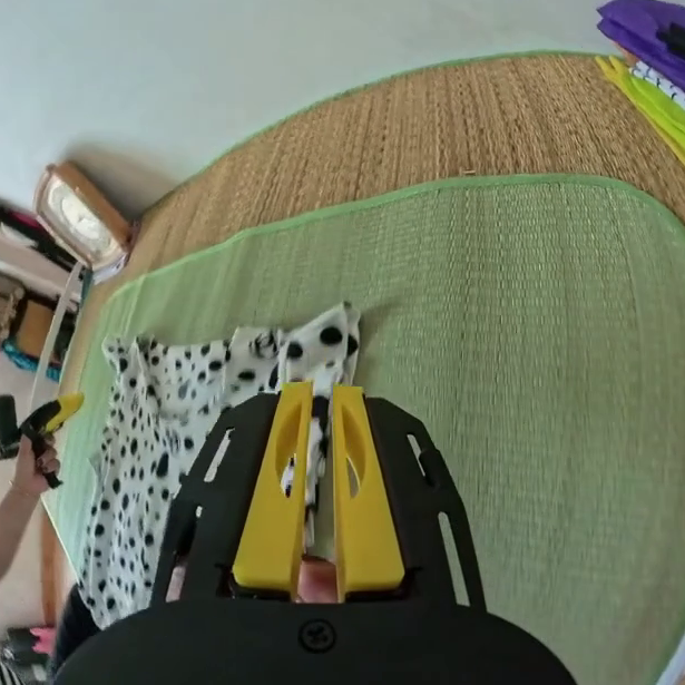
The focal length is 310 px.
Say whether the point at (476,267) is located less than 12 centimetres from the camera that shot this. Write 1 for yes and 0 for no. 0
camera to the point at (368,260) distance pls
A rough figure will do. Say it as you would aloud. Twenty-eight centimetres.
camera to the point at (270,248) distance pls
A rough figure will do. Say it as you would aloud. Thirty-six centimetres.
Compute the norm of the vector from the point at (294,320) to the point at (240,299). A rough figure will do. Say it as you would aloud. Ten centimetres.
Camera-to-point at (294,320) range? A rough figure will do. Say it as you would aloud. Thirty centimetres.
